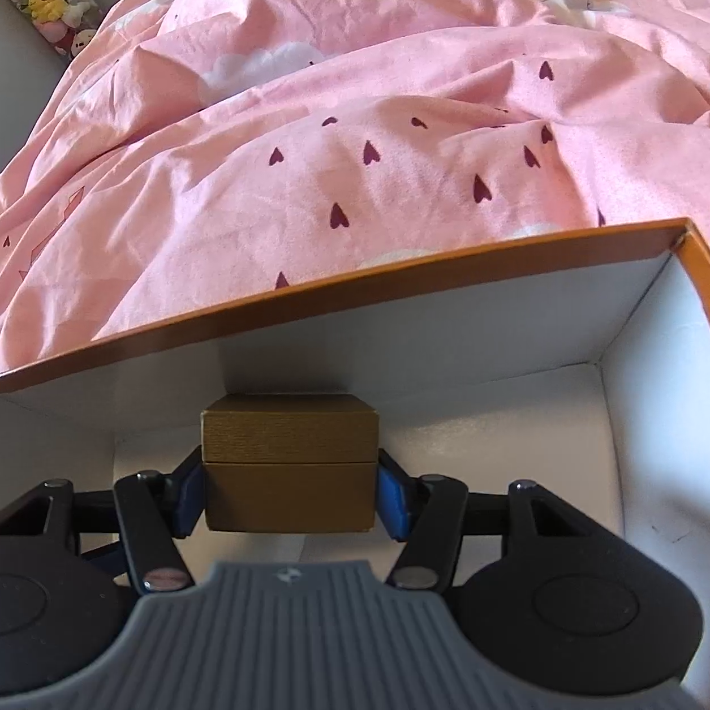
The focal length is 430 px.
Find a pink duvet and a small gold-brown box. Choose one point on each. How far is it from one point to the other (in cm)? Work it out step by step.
Pink duvet: at (530, 111), depth ~ 20.6 cm
Small gold-brown box: at (288, 463), depth ~ 12.3 cm
Gap in the image plane ~ 24.2 cm
Depth gap = 20.6 - 12.3 = 8.3 cm
Total distance = sqrt(gap in the image plane**2 + depth gap**2) = sqrt(24.2**2 + 8.3**2) = 25.6 cm
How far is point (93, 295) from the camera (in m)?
0.284
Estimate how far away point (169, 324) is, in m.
0.127
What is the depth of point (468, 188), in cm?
19.1
